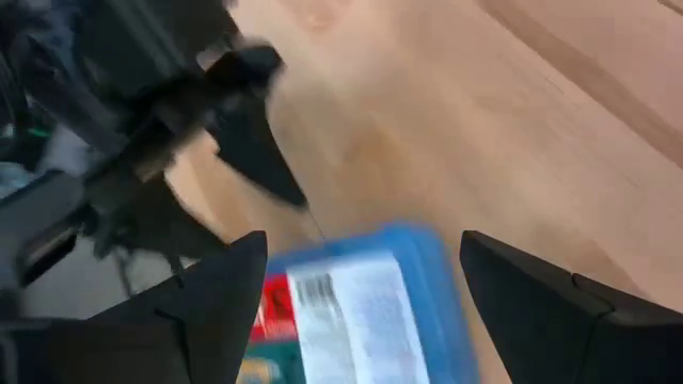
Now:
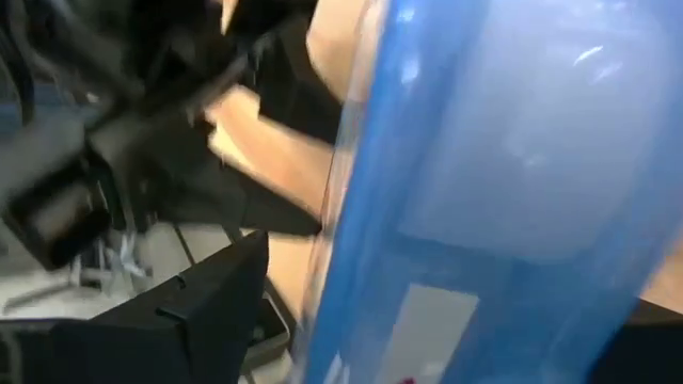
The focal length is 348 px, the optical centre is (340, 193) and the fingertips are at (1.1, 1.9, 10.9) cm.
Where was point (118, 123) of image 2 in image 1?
[111, 176]
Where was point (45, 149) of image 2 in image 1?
[54, 206]
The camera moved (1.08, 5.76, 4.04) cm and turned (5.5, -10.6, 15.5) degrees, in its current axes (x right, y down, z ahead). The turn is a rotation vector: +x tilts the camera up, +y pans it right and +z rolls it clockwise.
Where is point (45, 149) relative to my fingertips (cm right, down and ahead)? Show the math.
Same point in image 1: (54, 206)
Lens distortion: small
With the camera's turn undone = (54, 206) rotated by (-5.5, 10.6, -15.5) degrees = (160, 296)
Shift in y = 296 − 149 = 147 px
Pixels from centre = 296 − 193 = 103 px
Depth = (focal length × move down − pixels from centre × move ahead) / shift = (348 × 5.76 − 103 × 4.04) / 147 = (2004.48 − 416.12) / 147 = 1588.36 / 147 = 10.8 cm
Right of the camera = (x − centre x) × depth / focal length = (45 − 340) × 10.8 / 348 = -9.2 cm
Down from the camera = (y − centre y) × depth / focal length = (149 − 193) × 10.8 / 348 = -1.4 cm
From the fingertips = (right, down, depth) − fingertips = (-9.2, -1.4, 10.8) − (1.1, 1.9, 10.9) = (-10.3, -3.3, -0.1) cm
If I closed now, would that point be between the fingertips? no
